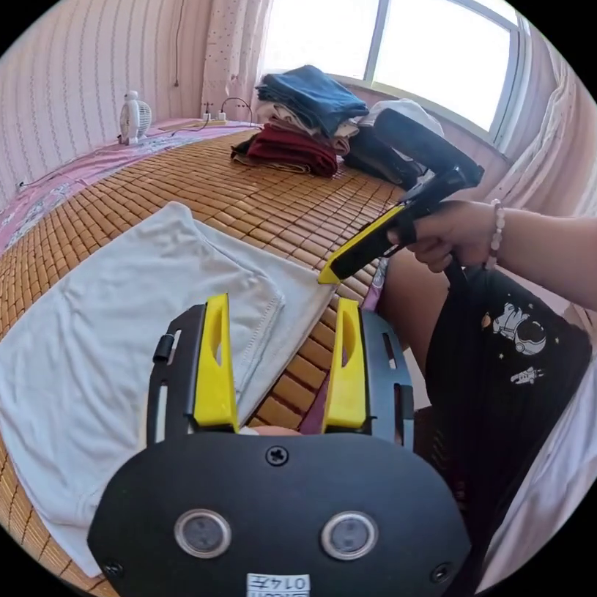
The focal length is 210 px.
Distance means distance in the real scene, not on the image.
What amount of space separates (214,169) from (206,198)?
202 millimetres

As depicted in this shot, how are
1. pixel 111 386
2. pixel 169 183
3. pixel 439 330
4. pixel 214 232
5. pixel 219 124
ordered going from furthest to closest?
1. pixel 219 124
2. pixel 169 183
3. pixel 214 232
4. pixel 439 330
5. pixel 111 386

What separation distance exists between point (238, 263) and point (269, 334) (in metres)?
0.115

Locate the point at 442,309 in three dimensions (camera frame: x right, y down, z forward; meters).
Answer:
(0.196, 0.016, 0.242)

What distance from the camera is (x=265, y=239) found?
1.079ft

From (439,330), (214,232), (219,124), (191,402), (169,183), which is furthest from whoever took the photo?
(219,124)

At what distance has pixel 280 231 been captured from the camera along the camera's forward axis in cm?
34.9

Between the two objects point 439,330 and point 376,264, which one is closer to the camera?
point 439,330

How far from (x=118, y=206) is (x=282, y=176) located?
0.431 meters

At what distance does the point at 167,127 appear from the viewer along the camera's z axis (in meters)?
0.957

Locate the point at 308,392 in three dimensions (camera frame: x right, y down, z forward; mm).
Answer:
(11, 98, 202)

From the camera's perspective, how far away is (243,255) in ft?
0.960

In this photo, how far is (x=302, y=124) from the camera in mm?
457

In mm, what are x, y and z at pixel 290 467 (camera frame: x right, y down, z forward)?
(-1, 44, 44)

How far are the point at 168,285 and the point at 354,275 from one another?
268 millimetres

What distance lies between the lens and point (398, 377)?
76 millimetres

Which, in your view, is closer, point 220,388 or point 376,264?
point 220,388

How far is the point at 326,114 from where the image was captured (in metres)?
0.414

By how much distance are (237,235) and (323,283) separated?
0.549 feet

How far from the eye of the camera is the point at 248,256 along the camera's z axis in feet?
0.958

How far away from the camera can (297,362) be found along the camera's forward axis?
218mm

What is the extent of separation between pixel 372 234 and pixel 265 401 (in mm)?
196

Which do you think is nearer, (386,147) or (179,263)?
(179,263)
